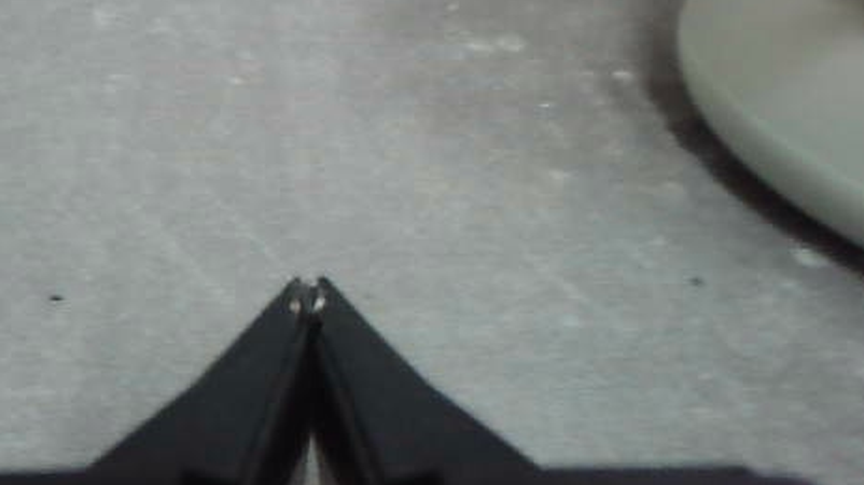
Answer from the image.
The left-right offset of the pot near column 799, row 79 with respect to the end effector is 17 cm right.
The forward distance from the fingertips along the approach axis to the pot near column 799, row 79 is 17 cm.
